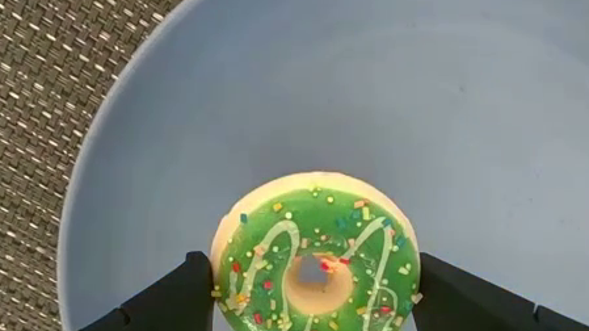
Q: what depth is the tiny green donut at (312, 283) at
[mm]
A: 96
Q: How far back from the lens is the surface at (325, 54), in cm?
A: 11.6
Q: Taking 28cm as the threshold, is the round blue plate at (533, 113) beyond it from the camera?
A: Nope.
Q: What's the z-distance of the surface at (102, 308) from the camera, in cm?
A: 11.0
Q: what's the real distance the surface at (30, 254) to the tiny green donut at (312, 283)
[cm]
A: 9.6
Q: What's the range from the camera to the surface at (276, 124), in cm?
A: 12.2
